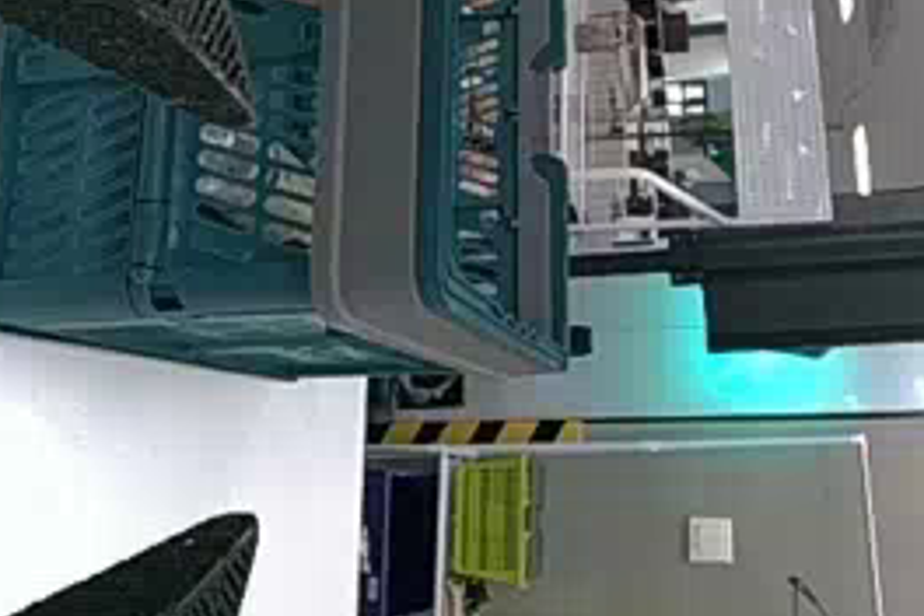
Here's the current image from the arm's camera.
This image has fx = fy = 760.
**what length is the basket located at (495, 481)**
Physically, the basket located at (495, 481) is about 30.5 cm in length.

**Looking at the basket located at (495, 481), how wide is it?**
The basket located at (495, 481) is roughly 21.5 cm across.

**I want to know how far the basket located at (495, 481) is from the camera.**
The z-distance from the camera to the basket located at (495, 481) is 202.6 cm.

